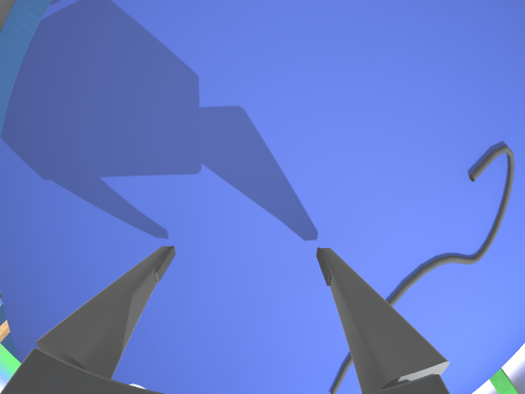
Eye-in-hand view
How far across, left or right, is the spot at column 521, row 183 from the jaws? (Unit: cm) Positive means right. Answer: 23.3
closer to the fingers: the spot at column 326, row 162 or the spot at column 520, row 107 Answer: spot at column 326, row 162
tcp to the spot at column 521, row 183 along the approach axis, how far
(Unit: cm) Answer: 0.9
